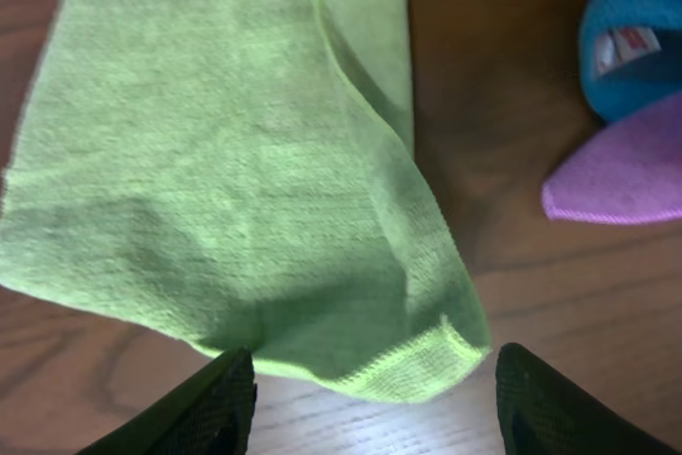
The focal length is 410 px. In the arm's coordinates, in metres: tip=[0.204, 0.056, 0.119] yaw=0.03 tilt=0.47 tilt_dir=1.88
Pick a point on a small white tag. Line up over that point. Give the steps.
Small white tag: at (628, 43)
Going straight down, the gripper lands at: (402, 299)
Gap right in the picture ~ 0.111 m
Gap up in the picture ~ 0.128 m
Picture right, in the arm's axes = (cos(yaw), sin(yaw)) = (cos(0.03), sin(0.03)) = (1.000, 0.030)
Picture up, in the arm's axes = (-sin(yaw), cos(yaw)) = (-0.030, 1.000)
Move = gap right * picture right + gap up * picture up = 0.111 * (1.000, 0.030) + 0.128 * (-0.030, 1.000) = (0.107, 0.131) m
Target = tip + move = (0.204, 0.056) + (0.107, 0.131) = (0.311, 0.187) m
Distance to move = sqrt(0.107**2 + 0.131**2) = 0.169 m
Lined up before the move (within 0.02 m)? 0.169 >= 0.02, so no
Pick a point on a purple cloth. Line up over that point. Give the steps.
Purple cloth: at (681, 163)
Going straight down, the gripper lands at: (402, 299)
Gap right in the picture ~ 0.122 m
Gap up in the picture ~ 0.063 m
Picture right, in the arm's axes = (cos(yaw), sin(yaw)) = (cos(0.03), sin(0.03)) = (1.000, 0.030)
Picture up, in the arm's axes = (-sin(yaw), cos(yaw)) = (-0.030, 1.000)
Move = gap right * picture right + gap up * picture up = 0.122 * (1.000, 0.030) + 0.063 * (-0.030, 1.000) = (0.120, 0.067) m
Target = tip + move = (0.204, 0.056) + (0.120, 0.067) = (0.324, 0.123) m
Distance to move = sqrt(0.120**2 + 0.067**2) = 0.137 m
Lined up before the move (within 0.02 m)? 0.137 >= 0.02, so no
